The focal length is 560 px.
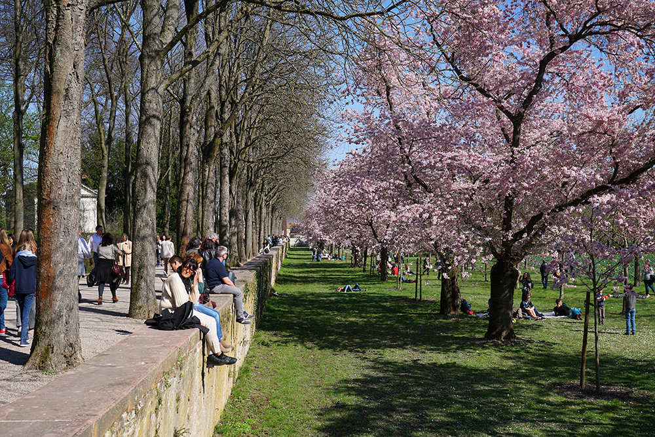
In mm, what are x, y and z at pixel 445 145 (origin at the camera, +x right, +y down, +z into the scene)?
(3453, -2142, 16234)

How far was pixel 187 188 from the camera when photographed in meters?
14.1

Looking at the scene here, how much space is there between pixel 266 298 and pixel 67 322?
15.6m

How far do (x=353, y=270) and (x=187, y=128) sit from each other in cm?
3353

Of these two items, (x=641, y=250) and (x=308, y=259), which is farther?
(x=308, y=259)

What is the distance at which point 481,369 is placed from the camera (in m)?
12.5

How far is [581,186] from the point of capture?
13.7 meters

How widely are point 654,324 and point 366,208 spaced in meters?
14.6

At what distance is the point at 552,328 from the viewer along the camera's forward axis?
1833 centimetres

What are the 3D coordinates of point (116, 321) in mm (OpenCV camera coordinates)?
(-3669, 1786, 9656)

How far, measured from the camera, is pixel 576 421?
8.98m

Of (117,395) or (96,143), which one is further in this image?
(96,143)

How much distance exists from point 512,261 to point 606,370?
3767mm

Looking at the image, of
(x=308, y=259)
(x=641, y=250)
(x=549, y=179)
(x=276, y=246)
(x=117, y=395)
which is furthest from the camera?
(x=308, y=259)

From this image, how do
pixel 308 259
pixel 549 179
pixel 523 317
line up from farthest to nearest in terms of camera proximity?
1. pixel 308 259
2. pixel 523 317
3. pixel 549 179

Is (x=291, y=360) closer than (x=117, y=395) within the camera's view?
No

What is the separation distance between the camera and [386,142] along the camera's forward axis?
1731 centimetres

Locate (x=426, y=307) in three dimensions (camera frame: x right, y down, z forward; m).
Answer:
(4.03, 3.64, 22.72)

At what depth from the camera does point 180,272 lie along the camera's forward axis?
24.1 feet

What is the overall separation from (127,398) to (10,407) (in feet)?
2.14

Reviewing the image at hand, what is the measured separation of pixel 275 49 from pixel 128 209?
47.5ft

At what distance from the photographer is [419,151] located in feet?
55.3

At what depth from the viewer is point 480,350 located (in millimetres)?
14492
